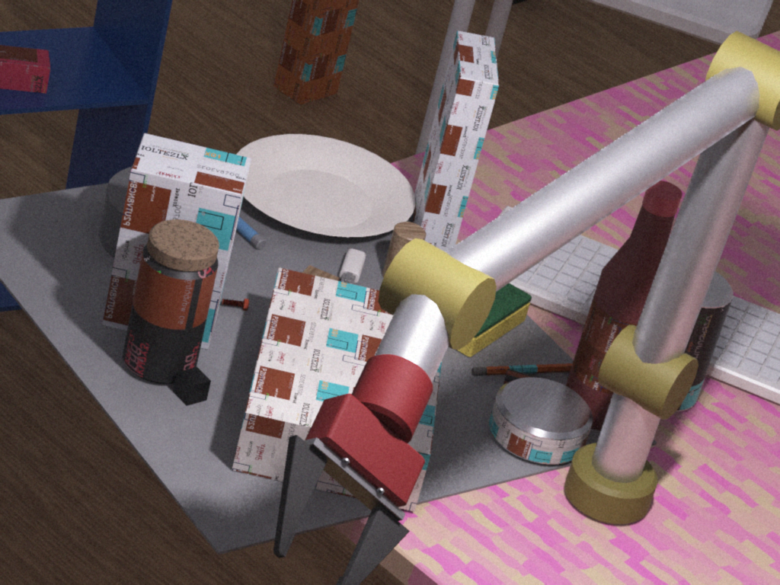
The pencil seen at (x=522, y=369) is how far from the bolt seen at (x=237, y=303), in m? 0.26 m
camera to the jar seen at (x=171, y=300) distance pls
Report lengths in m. 2.08 m
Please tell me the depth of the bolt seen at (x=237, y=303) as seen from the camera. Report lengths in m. 2.24 m
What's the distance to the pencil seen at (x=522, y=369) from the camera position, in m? 2.25 m
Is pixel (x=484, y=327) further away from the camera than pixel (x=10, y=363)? no
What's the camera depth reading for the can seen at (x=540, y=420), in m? 2.14 m
